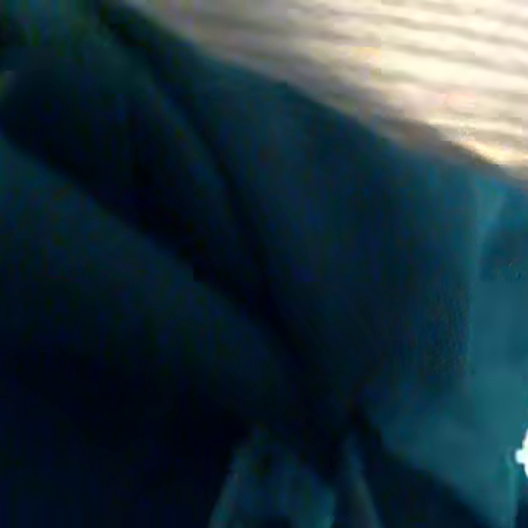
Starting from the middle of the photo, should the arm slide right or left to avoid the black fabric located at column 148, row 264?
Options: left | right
right
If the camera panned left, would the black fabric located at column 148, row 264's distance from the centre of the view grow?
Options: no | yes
no
